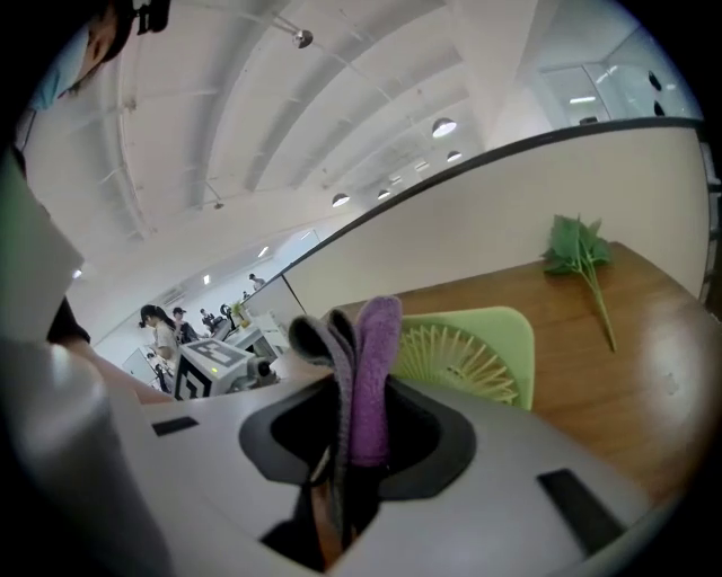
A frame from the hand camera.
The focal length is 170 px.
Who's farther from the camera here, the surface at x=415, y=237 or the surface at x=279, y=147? The surface at x=279, y=147, I'd say.
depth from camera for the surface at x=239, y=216 Roughly 10.9 feet from the viewpoint.
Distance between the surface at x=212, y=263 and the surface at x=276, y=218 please 6.4 feet
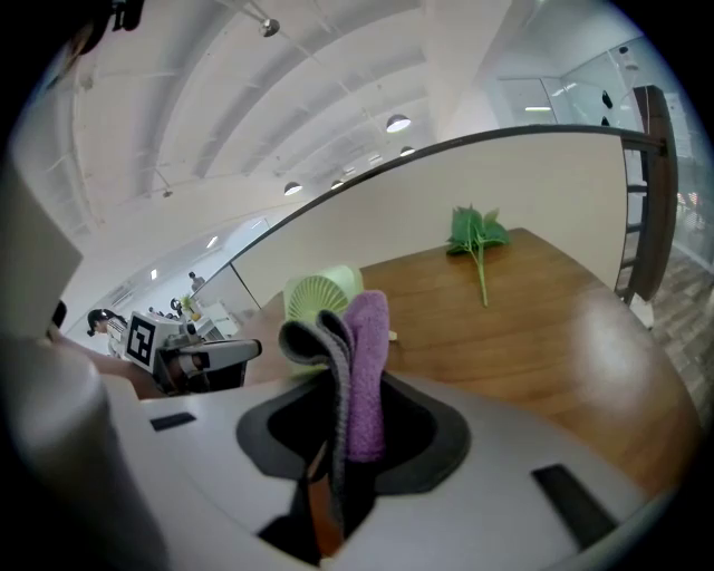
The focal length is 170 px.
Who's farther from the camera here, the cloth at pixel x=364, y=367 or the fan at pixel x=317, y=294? The fan, I'd say.
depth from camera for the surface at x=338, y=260 Roughly 2.0 feet from the viewpoint.
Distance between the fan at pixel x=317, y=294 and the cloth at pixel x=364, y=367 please 0.4 feet
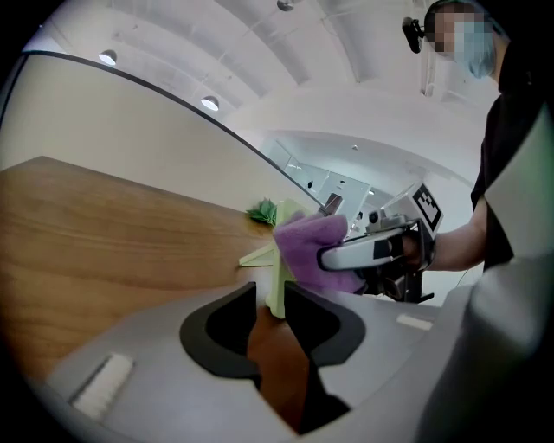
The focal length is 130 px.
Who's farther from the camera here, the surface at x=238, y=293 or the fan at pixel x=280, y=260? The fan at pixel x=280, y=260, I'd say.
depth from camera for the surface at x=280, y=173 Roughly 2.1 feet from the viewpoint.
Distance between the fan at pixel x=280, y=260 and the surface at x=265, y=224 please 1.4 feet
